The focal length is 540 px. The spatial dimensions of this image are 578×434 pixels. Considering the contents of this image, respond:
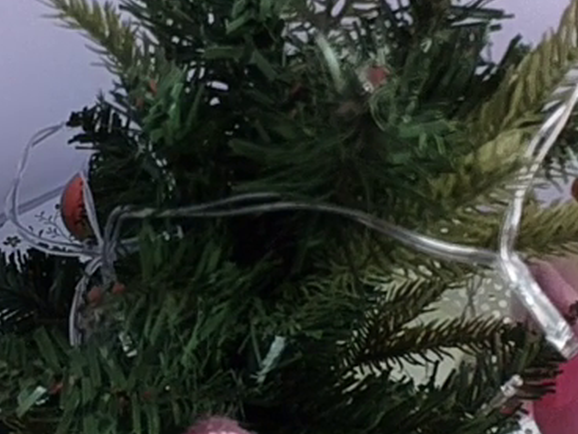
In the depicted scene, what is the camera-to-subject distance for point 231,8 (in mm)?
100

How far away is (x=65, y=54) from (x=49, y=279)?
1.504 ft

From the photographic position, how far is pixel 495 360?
0.17 meters

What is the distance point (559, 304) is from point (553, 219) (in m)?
0.08

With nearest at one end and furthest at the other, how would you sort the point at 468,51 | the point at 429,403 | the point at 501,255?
the point at 501,255, the point at 468,51, the point at 429,403

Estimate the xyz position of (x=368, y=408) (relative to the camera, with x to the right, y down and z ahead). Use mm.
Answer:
(26, 59, 159)

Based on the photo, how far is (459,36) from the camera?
0.12m

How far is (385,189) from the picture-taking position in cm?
9.0

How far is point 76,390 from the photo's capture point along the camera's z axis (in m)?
0.10

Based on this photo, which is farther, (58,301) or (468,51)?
(58,301)

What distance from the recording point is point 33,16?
488 millimetres

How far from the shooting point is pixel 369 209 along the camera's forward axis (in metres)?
0.09

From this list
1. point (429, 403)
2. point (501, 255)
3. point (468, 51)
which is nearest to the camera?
point (501, 255)

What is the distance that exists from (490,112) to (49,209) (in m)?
0.59

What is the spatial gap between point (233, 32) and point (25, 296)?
0.404 feet

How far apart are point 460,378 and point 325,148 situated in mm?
120

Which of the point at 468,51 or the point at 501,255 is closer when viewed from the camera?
the point at 501,255

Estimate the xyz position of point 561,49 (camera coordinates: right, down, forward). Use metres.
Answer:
(0.051, -0.030, 0.088)

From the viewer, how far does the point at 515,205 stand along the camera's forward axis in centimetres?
8.7

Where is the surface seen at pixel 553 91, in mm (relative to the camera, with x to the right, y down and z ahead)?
(50, -23, 91)

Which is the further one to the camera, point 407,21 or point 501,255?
point 407,21

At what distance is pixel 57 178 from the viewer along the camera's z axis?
631 millimetres

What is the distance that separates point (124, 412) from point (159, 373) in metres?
0.01
